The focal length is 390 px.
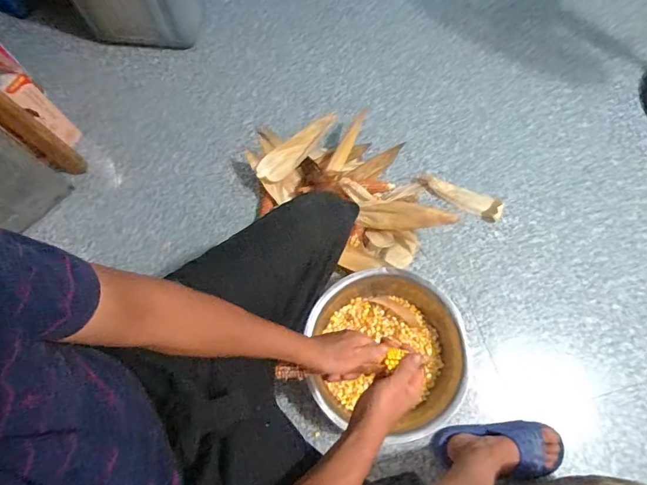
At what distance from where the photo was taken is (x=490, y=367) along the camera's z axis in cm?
87.4

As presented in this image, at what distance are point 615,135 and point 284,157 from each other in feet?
2.921

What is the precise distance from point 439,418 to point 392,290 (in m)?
0.280

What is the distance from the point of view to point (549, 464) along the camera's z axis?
771mm

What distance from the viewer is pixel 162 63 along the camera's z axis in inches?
44.99

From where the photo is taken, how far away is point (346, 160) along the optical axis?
1008mm

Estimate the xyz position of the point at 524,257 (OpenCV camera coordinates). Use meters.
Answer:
(0.491, 0.037, 0.952)

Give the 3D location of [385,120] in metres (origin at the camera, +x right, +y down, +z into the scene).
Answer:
(0.173, -0.345, 1.096)

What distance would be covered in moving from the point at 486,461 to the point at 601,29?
4.121 feet

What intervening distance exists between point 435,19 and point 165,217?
0.996 m

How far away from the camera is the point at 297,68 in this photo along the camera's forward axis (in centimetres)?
115.4

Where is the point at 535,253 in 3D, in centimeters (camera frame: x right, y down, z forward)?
(51.9, 2.7, 95.4)

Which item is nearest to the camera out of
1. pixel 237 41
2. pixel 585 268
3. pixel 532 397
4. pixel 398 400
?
pixel 398 400

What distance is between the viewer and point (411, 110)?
1.101 m

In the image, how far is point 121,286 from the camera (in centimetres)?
38.2

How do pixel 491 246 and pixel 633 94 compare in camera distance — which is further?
pixel 633 94

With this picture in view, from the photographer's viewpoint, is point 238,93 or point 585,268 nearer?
point 585,268

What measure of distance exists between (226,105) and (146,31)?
1.308ft

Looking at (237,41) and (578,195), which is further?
(237,41)

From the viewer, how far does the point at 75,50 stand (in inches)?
44.60

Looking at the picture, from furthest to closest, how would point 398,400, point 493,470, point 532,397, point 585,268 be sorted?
point 585,268 → point 532,397 → point 493,470 → point 398,400

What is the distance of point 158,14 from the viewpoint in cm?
112.1

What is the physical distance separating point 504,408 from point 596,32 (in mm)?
1119
